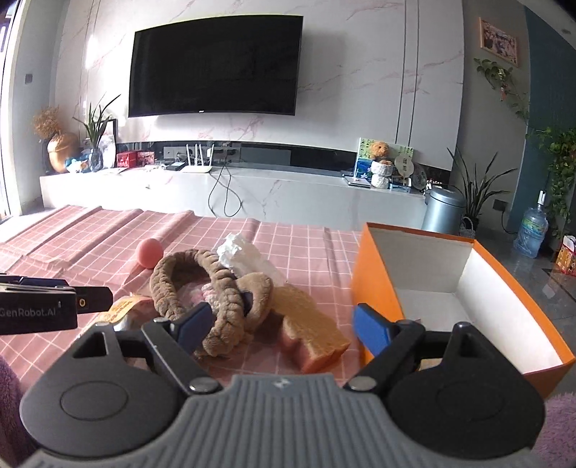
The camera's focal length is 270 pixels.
What distance separates pixel (135, 73) from the tan sponge at (310, 324)? I need it in feet. Reply in plain English.
Measured point to point, pixel (135, 73) and the tan sponge at (310, 324) are 6.7 feet apart.

How much extra distance from the camera does pixel (135, 73) have compared with the tan sponge at (310, 324)? I need it in feet. Reply in plain English.
Seen from the camera, pixel (135, 73) lies further off than the tan sponge at (310, 324) by about 3.7 feet.

The open orange box at (375, 274) is further than pixel (244, 426) by how much? I need it in feet. Reply in plain English.
Depth-wise, the open orange box at (375, 274) exceeds pixel (244, 426) by 0.8 feet.

